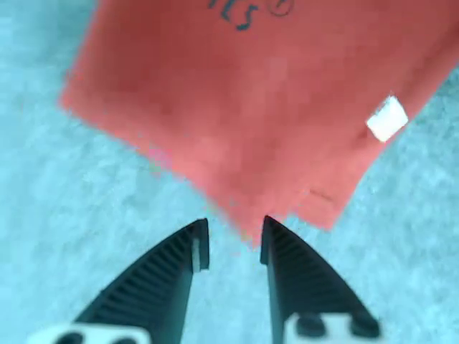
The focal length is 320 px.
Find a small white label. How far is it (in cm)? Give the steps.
Position in the image: (387, 119)
Endpoints: (377, 109), (398, 130)
Size in the image = √((398 - 377)² + (130 - 109)²) = 30 px
Physical size ≈ 1.6 cm
Distance from the camera = focal length · physical size / size in the image = 320 · 1.6 / 30 = 17.1 cm
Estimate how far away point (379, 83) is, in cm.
16.2
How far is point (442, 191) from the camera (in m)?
0.18
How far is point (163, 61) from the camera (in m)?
0.16
